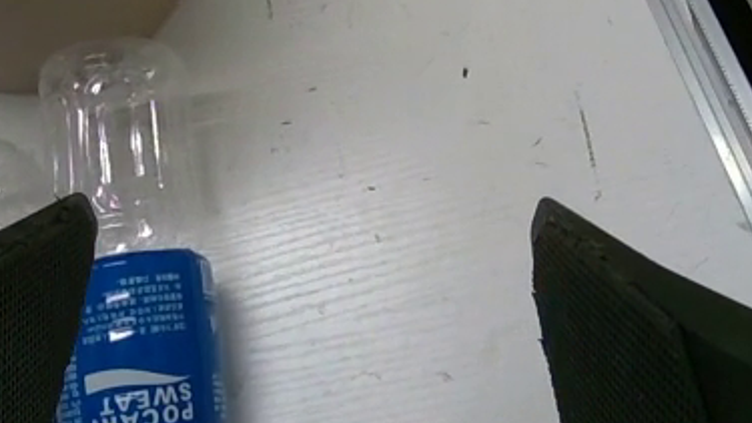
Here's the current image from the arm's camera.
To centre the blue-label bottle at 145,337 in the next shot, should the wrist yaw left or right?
Left.

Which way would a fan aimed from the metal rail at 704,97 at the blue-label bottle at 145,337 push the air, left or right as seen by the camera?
Left.

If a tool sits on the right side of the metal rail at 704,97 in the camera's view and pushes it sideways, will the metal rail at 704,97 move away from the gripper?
No.

